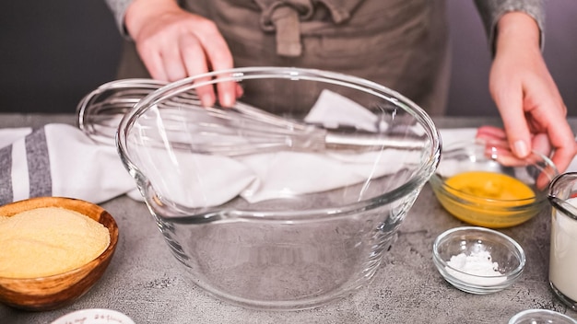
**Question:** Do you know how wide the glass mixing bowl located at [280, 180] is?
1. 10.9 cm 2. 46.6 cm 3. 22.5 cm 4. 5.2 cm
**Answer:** 3

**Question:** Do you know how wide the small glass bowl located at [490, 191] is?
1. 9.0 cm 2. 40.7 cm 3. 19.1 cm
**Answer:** 1

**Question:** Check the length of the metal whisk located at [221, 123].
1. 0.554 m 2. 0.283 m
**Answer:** 2

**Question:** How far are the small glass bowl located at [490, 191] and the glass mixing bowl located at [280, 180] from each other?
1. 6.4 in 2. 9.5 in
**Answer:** 1

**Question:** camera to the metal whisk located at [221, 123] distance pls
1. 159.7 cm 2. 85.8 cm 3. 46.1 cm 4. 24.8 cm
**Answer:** 2

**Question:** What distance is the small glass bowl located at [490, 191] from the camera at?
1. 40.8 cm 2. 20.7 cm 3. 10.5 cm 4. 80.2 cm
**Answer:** 4

